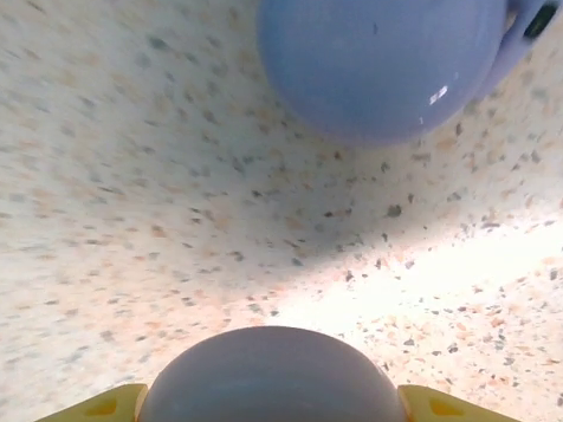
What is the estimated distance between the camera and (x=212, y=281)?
14.0 cm

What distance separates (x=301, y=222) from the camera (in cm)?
12.9

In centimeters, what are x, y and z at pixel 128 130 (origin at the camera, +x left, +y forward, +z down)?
(4.2, 12.8, -2.2)

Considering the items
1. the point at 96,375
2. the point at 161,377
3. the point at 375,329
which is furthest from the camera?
the point at 96,375

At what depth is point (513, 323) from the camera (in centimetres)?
12.8

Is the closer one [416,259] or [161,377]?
[161,377]

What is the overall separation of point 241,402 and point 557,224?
0.093 metres

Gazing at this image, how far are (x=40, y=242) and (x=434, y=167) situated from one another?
121mm

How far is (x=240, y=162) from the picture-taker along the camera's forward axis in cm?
12.6

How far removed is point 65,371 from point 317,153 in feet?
0.403

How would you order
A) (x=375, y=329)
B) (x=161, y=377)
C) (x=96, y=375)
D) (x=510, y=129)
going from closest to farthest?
(x=161, y=377)
(x=510, y=129)
(x=375, y=329)
(x=96, y=375)

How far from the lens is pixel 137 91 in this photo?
0.124 metres

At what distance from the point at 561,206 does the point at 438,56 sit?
54 mm

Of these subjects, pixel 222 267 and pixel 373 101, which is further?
pixel 222 267

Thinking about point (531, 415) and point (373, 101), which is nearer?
point (373, 101)

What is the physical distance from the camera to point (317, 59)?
9.5 centimetres

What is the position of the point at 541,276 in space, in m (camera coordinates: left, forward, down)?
(-0.068, 0.122, 0.017)

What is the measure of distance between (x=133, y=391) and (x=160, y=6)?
0.090 metres

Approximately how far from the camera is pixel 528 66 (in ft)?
0.350

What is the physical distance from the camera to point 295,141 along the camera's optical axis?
12.1 cm

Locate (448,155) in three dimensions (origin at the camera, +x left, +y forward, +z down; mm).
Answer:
(-41, 116, -14)

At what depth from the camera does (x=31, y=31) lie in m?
0.123

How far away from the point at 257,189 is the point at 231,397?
6.8 cm
